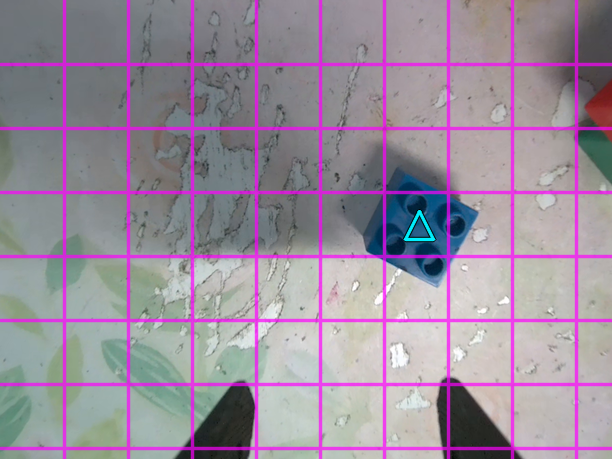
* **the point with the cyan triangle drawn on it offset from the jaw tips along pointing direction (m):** 0.044
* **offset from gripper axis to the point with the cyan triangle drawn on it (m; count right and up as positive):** 0.027, 0.020
